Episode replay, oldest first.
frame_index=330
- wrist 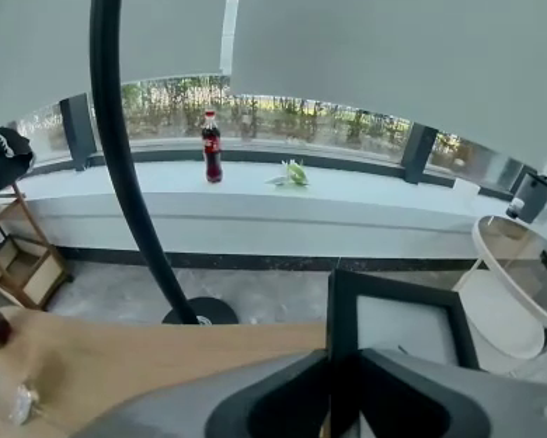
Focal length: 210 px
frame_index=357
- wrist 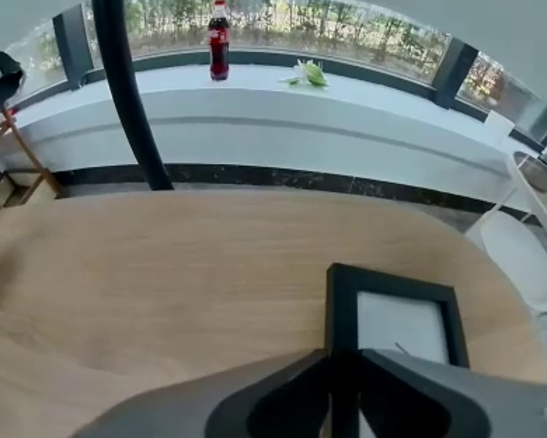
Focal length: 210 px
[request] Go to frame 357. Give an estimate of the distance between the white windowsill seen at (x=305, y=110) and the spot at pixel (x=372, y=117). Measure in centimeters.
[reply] Roughly 20.6 cm.
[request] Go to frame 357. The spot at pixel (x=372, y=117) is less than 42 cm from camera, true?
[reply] No.
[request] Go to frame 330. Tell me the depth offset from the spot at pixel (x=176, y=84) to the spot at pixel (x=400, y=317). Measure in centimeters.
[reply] Roughly -75.8 cm.
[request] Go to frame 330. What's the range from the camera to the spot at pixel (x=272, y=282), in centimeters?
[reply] Roughly 87.8 cm.
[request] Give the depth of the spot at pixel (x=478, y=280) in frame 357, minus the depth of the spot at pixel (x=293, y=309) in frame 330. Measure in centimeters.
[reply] -63.4 cm.
